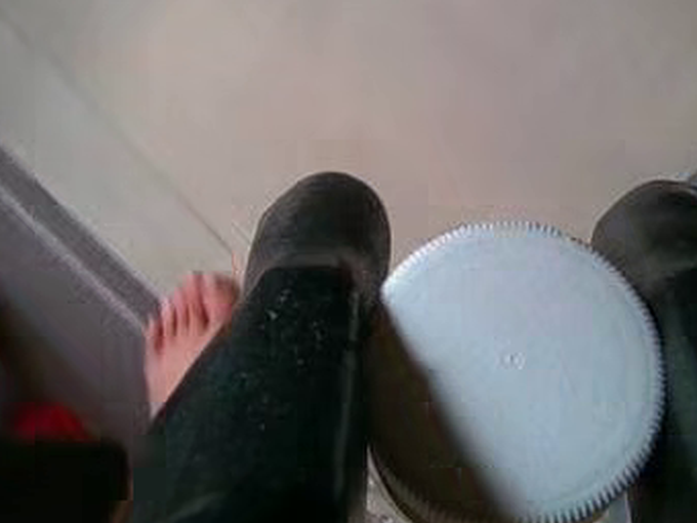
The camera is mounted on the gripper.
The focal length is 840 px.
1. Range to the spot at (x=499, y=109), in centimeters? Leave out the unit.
60.5
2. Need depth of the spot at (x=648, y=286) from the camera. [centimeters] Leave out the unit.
7.7
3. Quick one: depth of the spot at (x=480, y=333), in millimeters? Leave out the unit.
74
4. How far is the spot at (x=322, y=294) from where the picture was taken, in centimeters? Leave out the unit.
7.3
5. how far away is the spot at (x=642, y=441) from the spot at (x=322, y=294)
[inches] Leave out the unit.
1.1
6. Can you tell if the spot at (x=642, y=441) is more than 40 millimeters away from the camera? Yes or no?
Yes
